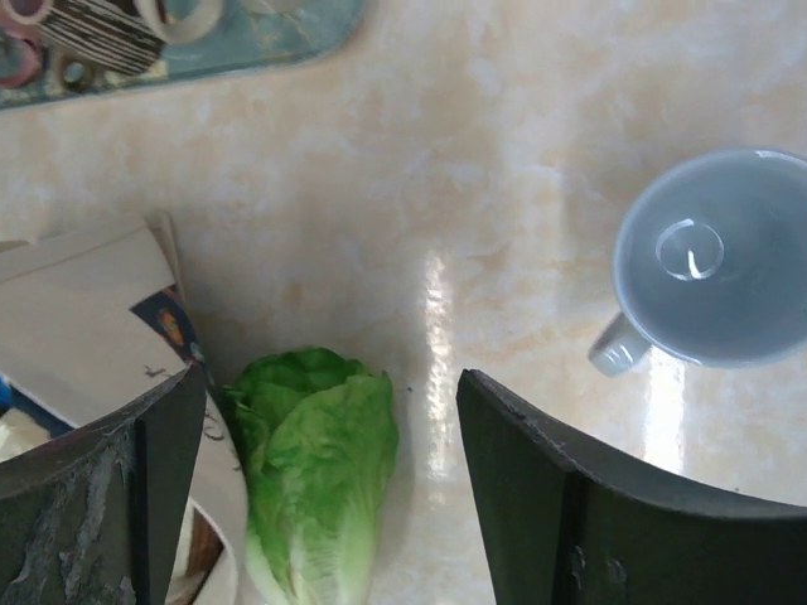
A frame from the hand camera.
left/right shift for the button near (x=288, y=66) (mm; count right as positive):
not found
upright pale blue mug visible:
yes
